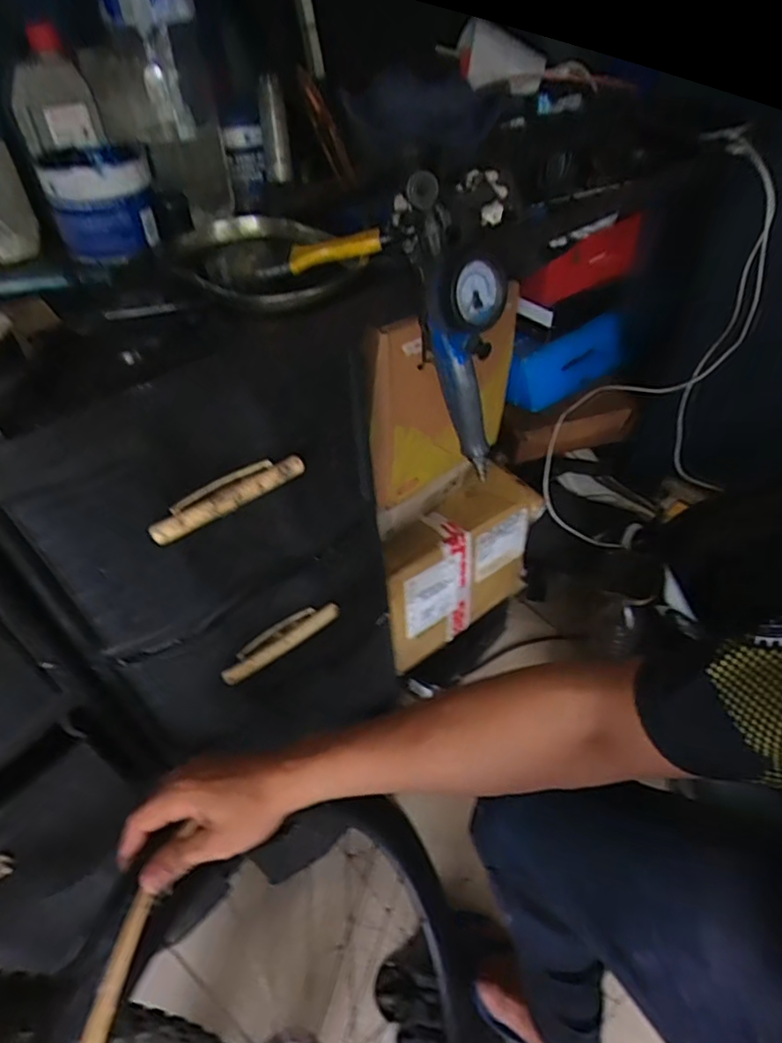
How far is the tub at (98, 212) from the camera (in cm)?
61.1
